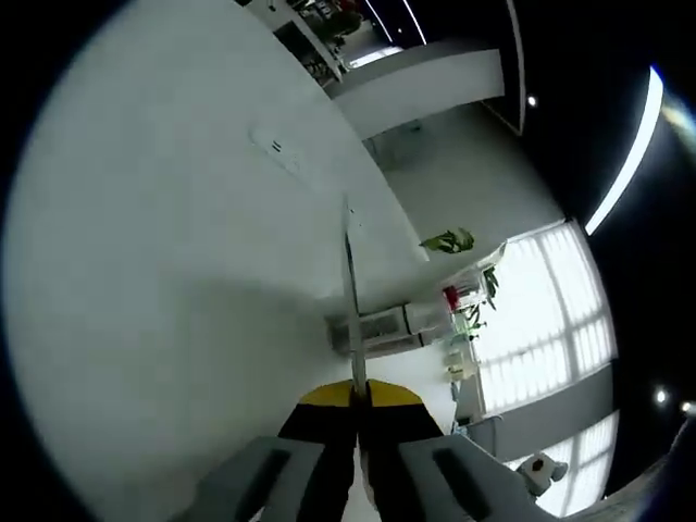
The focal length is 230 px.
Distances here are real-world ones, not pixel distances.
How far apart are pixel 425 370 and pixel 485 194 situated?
2.396 m

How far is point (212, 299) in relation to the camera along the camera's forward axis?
0.408ft

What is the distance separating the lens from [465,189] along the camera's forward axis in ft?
7.654

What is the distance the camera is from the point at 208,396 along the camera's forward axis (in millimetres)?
97

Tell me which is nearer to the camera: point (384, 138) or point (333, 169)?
point (333, 169)

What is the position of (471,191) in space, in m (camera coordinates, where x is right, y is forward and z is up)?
(1.301, 2.297, 0.967)

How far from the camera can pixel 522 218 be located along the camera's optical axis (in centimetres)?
199.3

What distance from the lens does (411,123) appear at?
9.131 feet

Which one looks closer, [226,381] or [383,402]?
[383,402]

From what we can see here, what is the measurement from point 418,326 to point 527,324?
2328 mm

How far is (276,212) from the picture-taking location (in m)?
0.214

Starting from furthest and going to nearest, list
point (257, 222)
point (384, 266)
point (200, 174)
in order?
point (384, 266), point (257, 222), point (200, 174)

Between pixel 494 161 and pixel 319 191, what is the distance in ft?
9.547

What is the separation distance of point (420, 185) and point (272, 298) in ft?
9.128

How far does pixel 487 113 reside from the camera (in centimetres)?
240.7

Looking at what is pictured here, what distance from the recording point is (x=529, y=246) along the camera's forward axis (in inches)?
77.21

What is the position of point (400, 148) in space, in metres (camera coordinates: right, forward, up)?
(0.592, 2.830, 1.783)

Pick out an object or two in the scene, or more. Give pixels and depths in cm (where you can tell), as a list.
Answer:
- table [163, 272]: 9.6 cm
- packet [353, 315]
